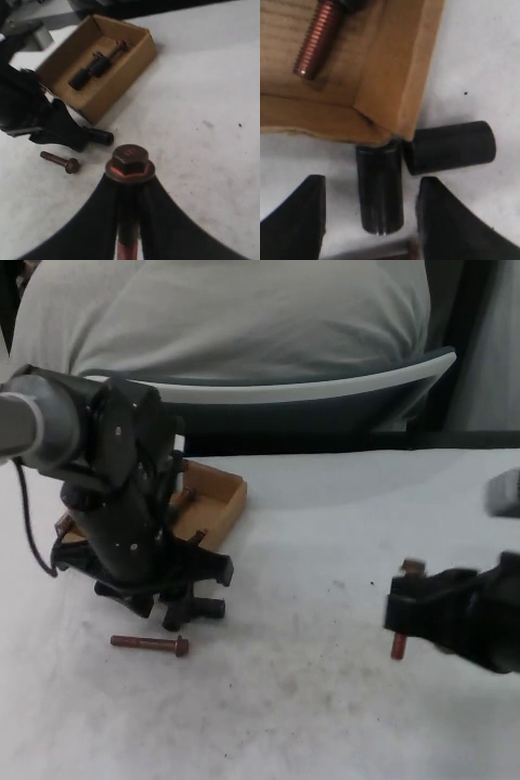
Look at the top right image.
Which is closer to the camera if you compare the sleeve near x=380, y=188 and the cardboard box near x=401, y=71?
the cardboard box

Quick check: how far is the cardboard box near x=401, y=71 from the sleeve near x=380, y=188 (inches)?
2.0 inches

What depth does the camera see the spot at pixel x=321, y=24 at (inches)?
4.1 inches

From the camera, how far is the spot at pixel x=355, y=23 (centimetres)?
11.6 centimetres

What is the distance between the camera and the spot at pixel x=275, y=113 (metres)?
0.098 metres

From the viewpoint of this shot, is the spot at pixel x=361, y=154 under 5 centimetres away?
no

